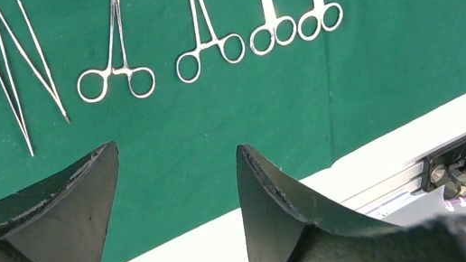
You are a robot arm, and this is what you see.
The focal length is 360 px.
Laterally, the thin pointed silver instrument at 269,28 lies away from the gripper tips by 0.077 m to the right.
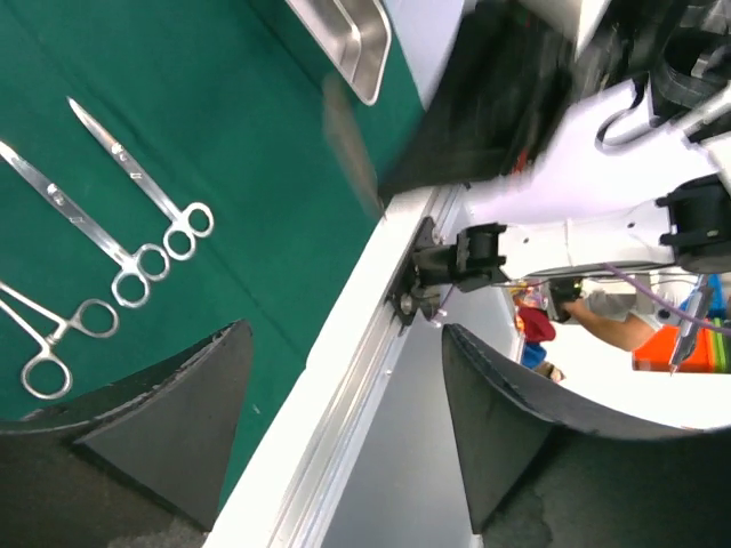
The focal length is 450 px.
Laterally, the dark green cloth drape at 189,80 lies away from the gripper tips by 0.148 m to the left.
